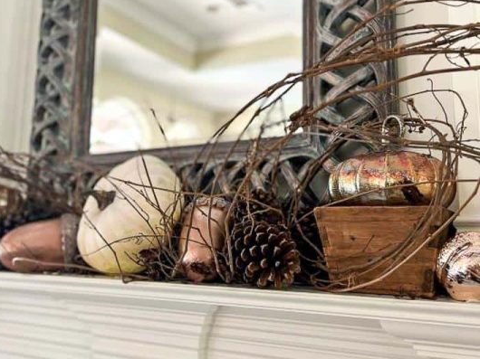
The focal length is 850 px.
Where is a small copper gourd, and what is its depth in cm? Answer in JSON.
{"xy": [390, 177], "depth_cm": 91.7}
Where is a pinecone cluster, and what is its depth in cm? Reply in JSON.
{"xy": [264, 245], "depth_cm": 94.5}
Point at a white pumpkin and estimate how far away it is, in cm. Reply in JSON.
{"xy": [129, 214], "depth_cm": 108.2}
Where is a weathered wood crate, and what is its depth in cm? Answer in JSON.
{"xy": [376, 242], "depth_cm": 91.1}
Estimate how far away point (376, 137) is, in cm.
96.5
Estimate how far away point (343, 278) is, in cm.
92.7
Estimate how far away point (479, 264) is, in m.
0.855
